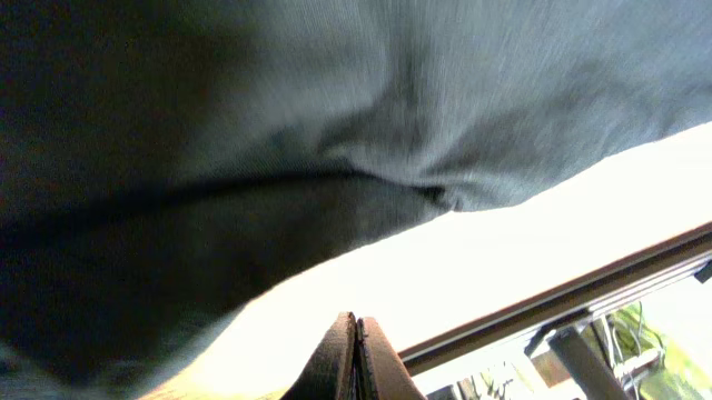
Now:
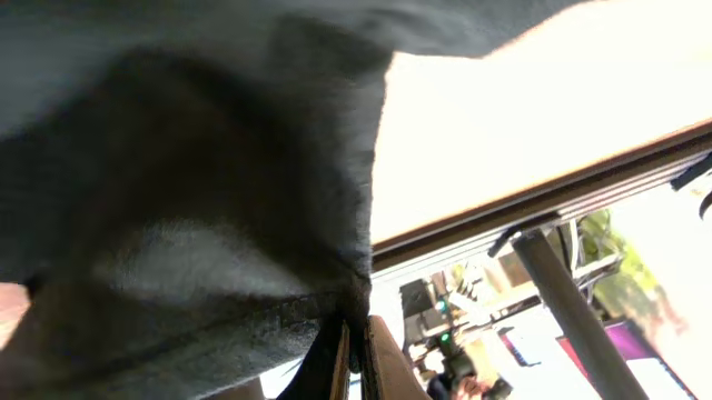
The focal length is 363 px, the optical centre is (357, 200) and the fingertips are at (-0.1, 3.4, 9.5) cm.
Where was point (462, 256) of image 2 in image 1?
[497, 356]
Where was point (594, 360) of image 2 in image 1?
out of view
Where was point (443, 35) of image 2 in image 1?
[491, 196]
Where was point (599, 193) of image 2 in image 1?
[626, 289]
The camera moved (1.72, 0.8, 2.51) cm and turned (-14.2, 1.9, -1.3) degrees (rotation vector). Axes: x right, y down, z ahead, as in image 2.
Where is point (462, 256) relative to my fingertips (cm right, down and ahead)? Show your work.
Same point in image 1: (497, 356)
Lens distortion: small, but the parallax is too slight for a reliable depth
Depth ≈ 27.4 cm
Right of the camera = (x - centre x) × depth / focal length = (462 - 357) × 27.4 / 363 = 7.9 cm
Down from the camera = (y - centre y) × depth / focal length = (256 - 200) × 27.4 / 363 = 4.2 cm
Offset = (right, down, depth) - fingertips = (7.9, 4.2, 27.4) - (-0.1, 3.4, 9.5) = (8.0, 0.8, 17.9) cm
If I closed now, would that point be between the fingertips? no
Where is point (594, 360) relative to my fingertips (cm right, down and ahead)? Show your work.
Same point in image 1: out of view, so can't triangulate
Depth ≈ 22.8 cm
Right of the camera ≈ 15.1 cm
Down from the camera ≈ 10.2 cm
Offset = (right, down, depth) - fingertips = (15.1, 10.2, 22.8) - (-0.1, 3.4, 9.5) = (15.2, 6.8, 13.3) cm
If I closed now, would that point be between the fingertips? no
